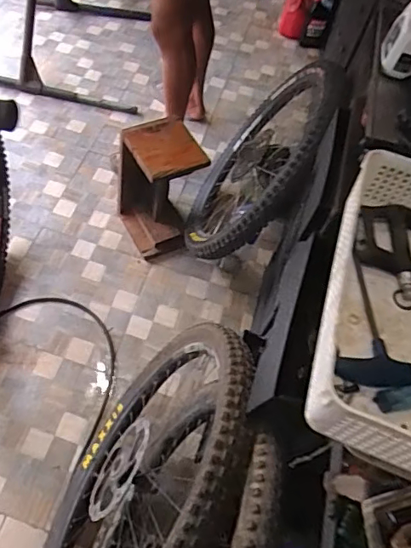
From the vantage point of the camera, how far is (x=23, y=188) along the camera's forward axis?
66.23 inches

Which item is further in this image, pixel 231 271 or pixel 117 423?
pixel 231 271

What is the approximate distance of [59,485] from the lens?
126.6cm

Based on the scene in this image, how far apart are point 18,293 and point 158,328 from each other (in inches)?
17.15

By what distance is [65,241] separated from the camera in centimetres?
161.8

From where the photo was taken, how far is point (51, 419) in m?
1.337

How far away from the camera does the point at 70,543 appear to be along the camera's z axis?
113.4 centimetres

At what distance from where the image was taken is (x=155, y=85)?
2010 mm

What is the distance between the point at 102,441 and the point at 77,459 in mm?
92

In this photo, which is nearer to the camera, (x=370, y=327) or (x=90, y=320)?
(x=370, y=327)

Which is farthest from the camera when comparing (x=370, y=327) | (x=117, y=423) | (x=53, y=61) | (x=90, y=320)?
(x=53, y=61)

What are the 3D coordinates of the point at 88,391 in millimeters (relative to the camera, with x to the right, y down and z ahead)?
(-323, 319, 1395)

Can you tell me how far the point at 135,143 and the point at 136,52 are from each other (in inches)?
37.24

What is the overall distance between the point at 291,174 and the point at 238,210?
0.305 m

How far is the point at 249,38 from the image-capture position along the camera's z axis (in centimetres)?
231.8

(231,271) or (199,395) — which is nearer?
(199,395)

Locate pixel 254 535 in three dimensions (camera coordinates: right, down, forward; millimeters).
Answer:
(60, 335, 701)

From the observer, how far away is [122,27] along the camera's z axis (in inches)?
83.89

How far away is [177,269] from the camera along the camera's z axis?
163.8cm

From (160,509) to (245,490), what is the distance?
19.66 inches

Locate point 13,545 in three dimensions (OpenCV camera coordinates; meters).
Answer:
(-0.441, 0.613, 1.191)

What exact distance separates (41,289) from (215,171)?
0.717 m

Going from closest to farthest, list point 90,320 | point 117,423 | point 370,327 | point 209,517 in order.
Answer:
point 370,327, point 209,517, point 117,423, point 90,320
